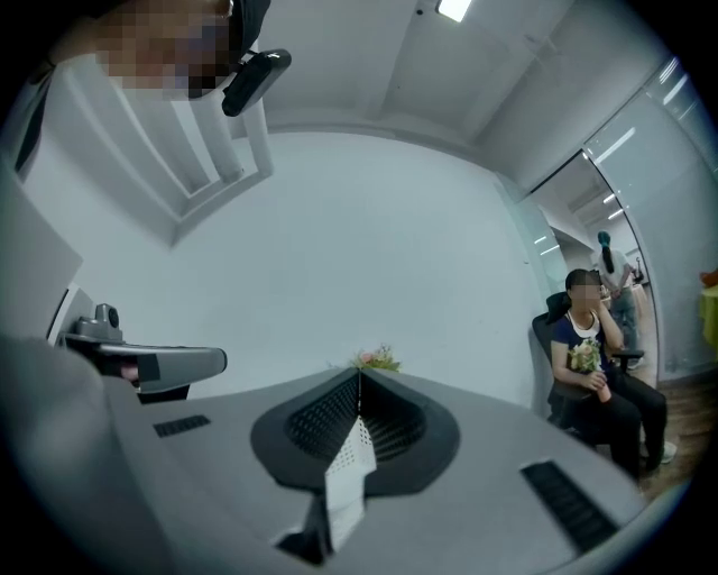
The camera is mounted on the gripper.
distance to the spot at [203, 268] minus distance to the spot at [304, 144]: -27 cm
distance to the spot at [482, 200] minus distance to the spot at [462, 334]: 32 cm
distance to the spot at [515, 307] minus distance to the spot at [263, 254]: 21 cm
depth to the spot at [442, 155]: 107 cm
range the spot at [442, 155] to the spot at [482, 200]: 48 cm
